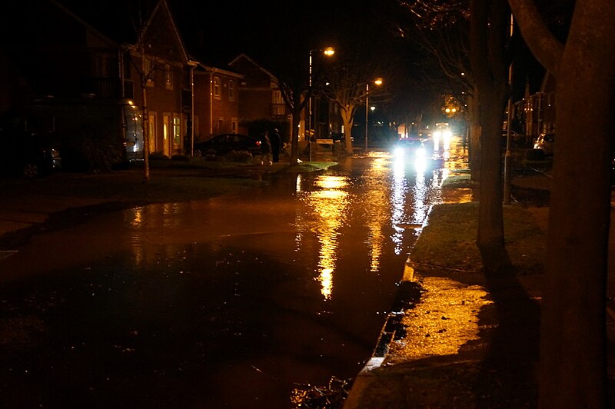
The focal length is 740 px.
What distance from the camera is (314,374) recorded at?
6.28 m

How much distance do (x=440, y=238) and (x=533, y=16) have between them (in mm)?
7966

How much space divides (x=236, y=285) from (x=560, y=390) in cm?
591

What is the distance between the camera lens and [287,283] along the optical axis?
9781mm

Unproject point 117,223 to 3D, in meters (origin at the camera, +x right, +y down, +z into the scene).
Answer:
(-3.91, 0.39, 15.16)

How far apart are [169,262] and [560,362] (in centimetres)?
770

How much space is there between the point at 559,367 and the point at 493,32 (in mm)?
8306

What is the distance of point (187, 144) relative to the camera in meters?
44.0

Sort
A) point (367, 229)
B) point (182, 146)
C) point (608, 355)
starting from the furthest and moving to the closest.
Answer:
point (182, 146) → point (367, 229) → point (608, 355)

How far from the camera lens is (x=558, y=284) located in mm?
4172

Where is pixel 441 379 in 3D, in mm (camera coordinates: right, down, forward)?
(999, 1303, 5496)

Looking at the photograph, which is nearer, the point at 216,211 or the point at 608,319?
the point at 608,319

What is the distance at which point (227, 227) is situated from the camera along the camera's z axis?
14.9m

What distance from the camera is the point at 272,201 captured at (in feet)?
65.6

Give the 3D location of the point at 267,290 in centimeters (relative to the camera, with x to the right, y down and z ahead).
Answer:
(-51, 109, 935)

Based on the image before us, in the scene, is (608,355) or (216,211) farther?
(216,211)

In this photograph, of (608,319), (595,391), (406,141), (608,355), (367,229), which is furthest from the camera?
(406,141)

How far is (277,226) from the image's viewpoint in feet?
49.6

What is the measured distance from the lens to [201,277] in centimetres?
998

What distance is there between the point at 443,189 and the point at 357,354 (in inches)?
697

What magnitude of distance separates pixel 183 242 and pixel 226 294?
4.02 metres

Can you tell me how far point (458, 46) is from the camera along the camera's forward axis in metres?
25.5
